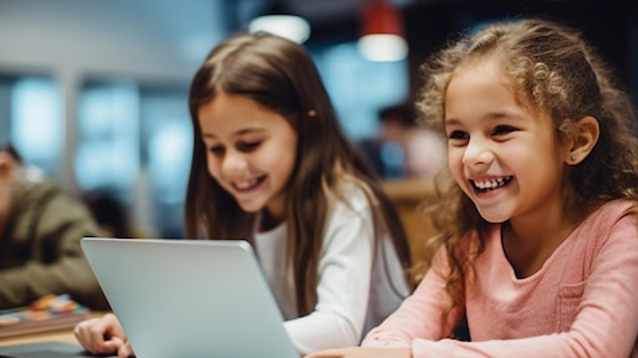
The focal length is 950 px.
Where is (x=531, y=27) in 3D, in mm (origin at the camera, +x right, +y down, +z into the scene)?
(288, -206, 1296)

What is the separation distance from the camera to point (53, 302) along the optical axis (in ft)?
6.12

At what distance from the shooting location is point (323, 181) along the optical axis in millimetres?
1639

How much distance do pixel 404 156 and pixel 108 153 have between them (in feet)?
6.81

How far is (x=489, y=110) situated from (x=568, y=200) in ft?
0.58

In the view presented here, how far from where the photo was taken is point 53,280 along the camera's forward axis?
6.58 ft

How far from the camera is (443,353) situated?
1055 millimetres

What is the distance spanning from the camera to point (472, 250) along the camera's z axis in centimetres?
133

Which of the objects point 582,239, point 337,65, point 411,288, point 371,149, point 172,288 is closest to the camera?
point 172,288

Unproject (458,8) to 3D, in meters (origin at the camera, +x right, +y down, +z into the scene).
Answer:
(0.90, -1.10, 6.12)

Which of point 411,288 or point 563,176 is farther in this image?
point 411,288

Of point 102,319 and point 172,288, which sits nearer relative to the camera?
point 172,288

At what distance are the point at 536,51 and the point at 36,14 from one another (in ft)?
17.5

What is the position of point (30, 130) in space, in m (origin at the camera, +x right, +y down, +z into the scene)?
(-1.82, -0.30, 5.97)

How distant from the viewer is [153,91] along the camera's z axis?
667 centimetres

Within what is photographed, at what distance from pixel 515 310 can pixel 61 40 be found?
5.39 m

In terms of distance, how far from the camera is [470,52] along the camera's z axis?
1.28m

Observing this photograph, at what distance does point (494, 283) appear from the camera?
128 cm

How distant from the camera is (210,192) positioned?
177 centimetres

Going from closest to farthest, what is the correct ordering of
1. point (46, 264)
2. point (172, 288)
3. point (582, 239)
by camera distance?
point (172, 288) < point (582, 239) < point (46, 264)

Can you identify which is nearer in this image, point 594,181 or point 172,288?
point 172,288

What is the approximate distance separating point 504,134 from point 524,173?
6 cm

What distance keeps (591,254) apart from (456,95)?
26 cm
